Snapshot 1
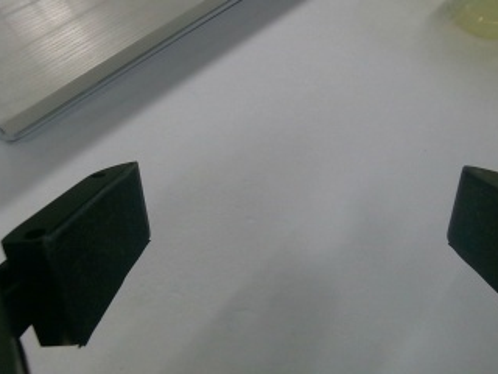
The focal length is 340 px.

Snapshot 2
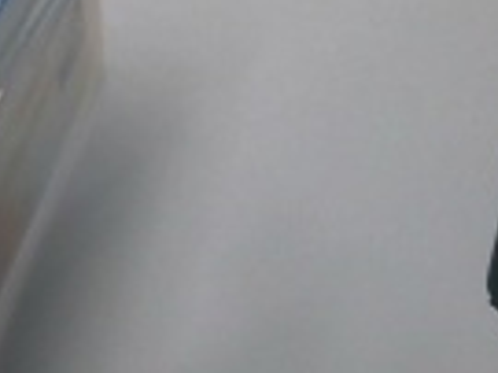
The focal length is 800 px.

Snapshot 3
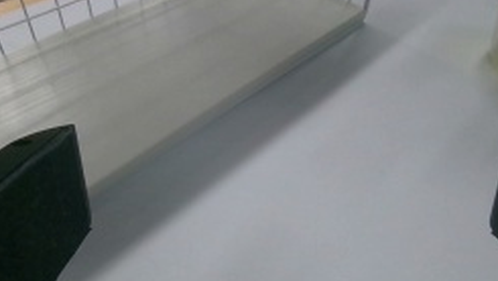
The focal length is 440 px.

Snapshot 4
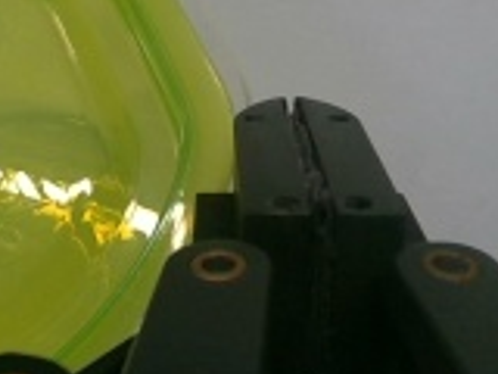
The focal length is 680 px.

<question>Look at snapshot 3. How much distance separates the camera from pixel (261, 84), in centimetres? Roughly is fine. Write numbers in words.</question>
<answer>thirty-three centimetres</answer>
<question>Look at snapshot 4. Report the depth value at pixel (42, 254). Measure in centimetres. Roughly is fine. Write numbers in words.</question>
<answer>fourteen centimetres</answer>
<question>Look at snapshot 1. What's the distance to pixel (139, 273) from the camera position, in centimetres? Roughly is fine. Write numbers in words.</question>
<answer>fifteen centimetres</answer>
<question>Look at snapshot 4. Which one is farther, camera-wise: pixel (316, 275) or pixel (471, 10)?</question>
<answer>pixel (471, 10)</answer>
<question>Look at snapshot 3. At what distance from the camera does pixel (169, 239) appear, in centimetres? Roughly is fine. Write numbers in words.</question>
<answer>twenty-four centimetres</answer>
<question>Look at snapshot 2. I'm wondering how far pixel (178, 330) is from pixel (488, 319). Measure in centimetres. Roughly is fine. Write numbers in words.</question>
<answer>six centimetres</answer>
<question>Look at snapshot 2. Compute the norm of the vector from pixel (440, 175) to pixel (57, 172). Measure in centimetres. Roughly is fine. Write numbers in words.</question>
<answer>nine centimetres</answer>
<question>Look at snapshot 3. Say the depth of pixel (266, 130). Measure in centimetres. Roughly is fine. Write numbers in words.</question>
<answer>thirty-one centimetres</answer>
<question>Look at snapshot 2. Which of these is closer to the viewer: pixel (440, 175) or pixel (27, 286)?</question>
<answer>pixel (27, 286)</answer>
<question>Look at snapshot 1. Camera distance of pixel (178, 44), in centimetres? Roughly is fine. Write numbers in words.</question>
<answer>twenty-five centimetres</answer>
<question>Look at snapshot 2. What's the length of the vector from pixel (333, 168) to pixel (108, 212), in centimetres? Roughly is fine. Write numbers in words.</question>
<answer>six centimetres</answer>
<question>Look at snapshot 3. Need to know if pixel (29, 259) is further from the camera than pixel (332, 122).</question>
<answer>nope</answer>
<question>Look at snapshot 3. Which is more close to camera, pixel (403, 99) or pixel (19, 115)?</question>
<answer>pixel (19, 115)</answer>
